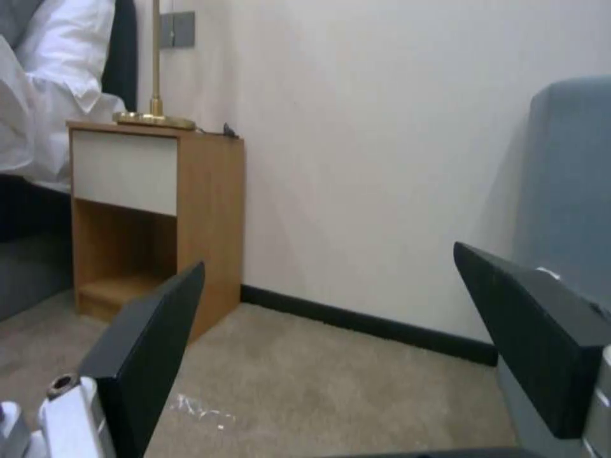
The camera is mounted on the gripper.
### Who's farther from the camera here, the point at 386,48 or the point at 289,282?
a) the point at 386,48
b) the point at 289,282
b

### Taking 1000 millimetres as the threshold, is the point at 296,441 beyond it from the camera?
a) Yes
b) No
b

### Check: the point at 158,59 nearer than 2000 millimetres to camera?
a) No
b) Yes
b

